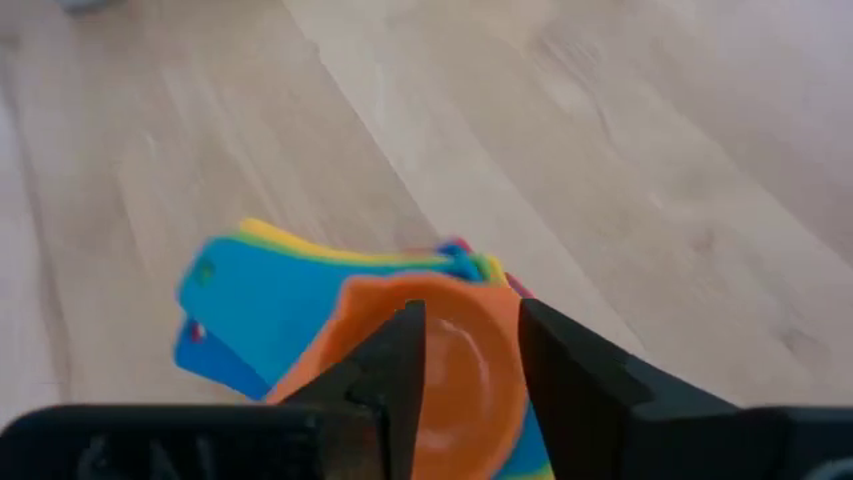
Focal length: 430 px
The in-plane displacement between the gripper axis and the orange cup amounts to 2mm to the right and 25mm down.
